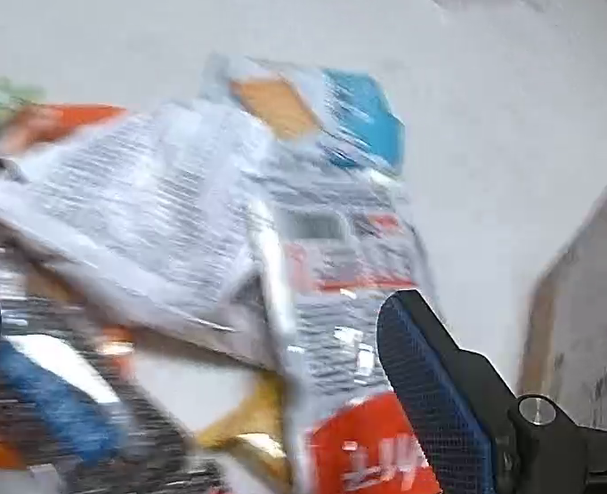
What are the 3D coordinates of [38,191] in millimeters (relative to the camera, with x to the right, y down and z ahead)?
(-92, -18, 176)

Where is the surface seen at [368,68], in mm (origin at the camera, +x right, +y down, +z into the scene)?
(45, -113, 344)

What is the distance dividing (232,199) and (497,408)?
4.83 inches

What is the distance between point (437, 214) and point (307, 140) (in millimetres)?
90

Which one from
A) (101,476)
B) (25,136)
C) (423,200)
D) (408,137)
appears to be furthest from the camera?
(408,137)

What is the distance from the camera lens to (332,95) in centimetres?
24.2

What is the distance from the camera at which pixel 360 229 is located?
19.4cm

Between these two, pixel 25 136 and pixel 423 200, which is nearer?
pixel 25 136

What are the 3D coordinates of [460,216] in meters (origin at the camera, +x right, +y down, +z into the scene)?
(0.081, -0.013, 0.275)

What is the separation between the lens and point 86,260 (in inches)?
6.87

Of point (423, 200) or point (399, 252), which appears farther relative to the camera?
point (423, 200)

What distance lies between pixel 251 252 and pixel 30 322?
0.075m

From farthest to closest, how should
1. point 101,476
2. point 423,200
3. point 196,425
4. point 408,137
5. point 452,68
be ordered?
point 452,68 > point 408,137 > point 423,200 > point 196,425 > point 101,476

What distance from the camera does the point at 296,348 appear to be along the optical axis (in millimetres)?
163

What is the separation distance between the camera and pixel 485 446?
3.07 inches

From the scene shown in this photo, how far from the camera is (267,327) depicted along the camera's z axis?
0.185 m

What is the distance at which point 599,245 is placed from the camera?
0.629ft

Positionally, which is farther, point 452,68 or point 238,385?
point 452,68

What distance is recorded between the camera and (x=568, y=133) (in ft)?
1.168

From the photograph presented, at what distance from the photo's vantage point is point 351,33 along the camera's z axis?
0.370 metres

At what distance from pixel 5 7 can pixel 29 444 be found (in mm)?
298

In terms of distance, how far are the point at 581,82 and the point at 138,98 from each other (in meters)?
0.368
